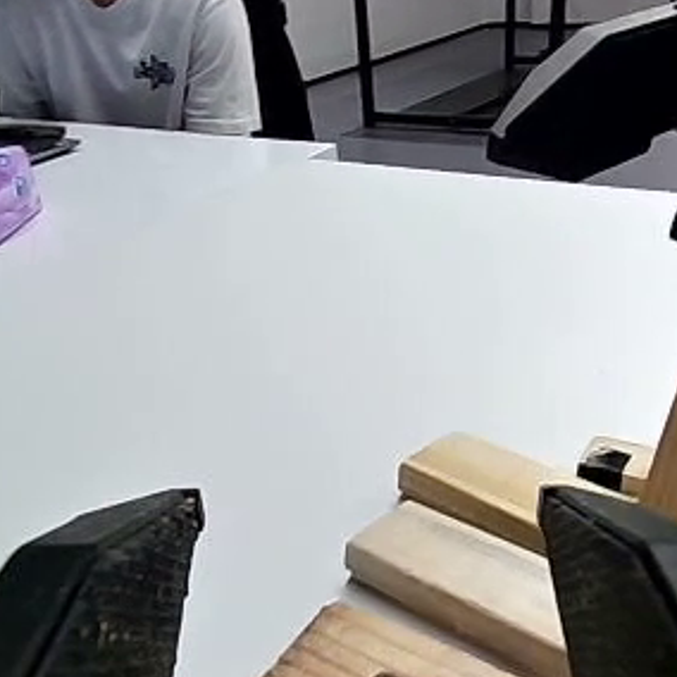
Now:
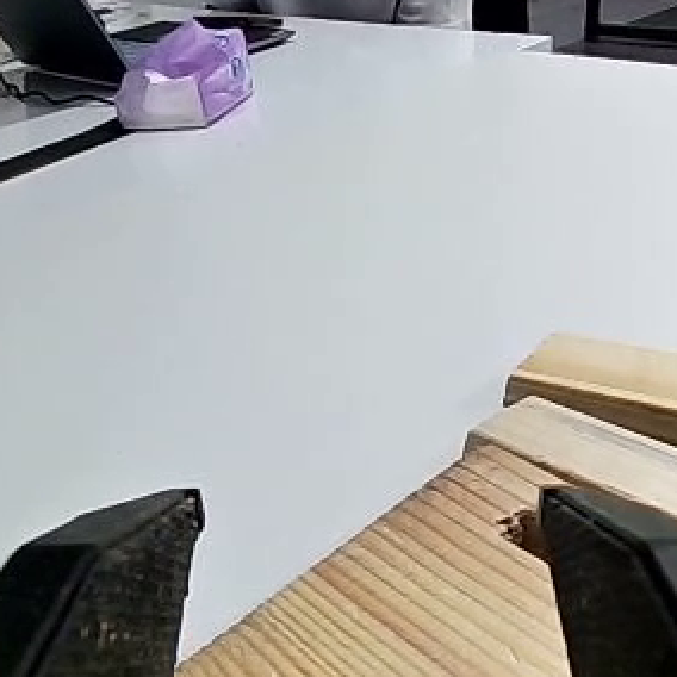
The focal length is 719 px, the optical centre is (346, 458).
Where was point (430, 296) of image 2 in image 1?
[255, 424]
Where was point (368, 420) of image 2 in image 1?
[209, 574]
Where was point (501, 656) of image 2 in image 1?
out of view
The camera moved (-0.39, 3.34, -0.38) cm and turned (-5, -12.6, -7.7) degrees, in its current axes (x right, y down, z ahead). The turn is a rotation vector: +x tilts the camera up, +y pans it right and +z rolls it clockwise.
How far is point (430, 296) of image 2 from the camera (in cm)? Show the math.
In image 1: (255, 424)
Lens distortion: small
With the camera's turn undone = (255, 424) rotated by (5, 12.6, 7.7) degrees = (423, 359)
Parallax in y = 359 - 296 = 63 px
Pixels from centre = 359 - 458 = -99 px
Depth = (focal length · move down - pixels from centre · move ahead) / parallax = (719 · 3.34 - (-99) · (-0.38)) / 63 = (2401.46 - 37.62) / 63 = 2363.84 / 63 = 37.5 cm
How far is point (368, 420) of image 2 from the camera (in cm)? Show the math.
In image 1: (209, 574)
Lens distortion: small
With the camera's turn undone = (209, 574) rotated by (5, 12.6, 7.7) degrees = (359, 500)
Parallax in y = 500 - 420 = 80 px
Pixels from centre = 500 - 458 = 42 px
Depth = (focal length · move down - pixels from centre · move ahead) / parallax = (719 · 3.34 - 42 · (-0.38)) / 80 = (2401.46 - (-15.96)) / 80 = 2417.42 / 80 = 30.2 cm
